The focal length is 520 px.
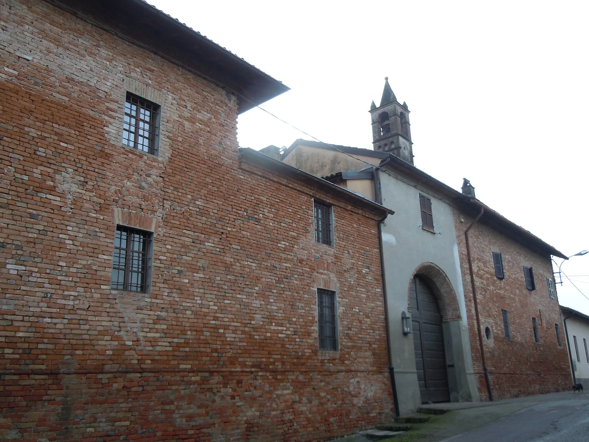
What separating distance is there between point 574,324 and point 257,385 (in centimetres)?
2356

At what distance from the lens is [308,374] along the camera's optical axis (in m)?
10.8

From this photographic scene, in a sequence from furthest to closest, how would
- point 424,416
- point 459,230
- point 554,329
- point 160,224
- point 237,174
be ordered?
point 554,329
point 459,230
point 424,416
point 237,174
point 160,224

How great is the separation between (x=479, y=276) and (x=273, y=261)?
10693mm

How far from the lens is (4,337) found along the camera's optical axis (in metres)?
6.70

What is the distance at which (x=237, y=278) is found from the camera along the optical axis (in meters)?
9.85

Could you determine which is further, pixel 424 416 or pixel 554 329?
pixel 554 329

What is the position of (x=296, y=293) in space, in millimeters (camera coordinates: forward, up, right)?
(11094, -1567, 40)

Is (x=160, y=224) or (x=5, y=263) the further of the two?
(x=160, y=224)

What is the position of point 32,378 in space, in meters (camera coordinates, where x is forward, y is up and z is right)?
(6.79, -2.07, -3.45)

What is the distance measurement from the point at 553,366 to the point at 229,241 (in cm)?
1837

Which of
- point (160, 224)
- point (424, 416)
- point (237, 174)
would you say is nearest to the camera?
point (160, 224)

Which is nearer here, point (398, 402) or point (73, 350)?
point (73, 350)

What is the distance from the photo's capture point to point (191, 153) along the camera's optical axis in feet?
32.1

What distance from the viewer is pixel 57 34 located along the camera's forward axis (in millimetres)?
8328

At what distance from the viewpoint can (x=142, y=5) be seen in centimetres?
888

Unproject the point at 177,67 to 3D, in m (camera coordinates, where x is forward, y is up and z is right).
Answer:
(10.08, 2.99, -2.28)

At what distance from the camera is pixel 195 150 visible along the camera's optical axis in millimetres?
9883

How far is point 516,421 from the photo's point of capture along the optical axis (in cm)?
1132

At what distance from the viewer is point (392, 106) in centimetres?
2156

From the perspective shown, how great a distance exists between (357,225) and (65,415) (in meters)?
8.59

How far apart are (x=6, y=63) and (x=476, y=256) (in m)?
16.2

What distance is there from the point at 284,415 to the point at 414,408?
16.0ft
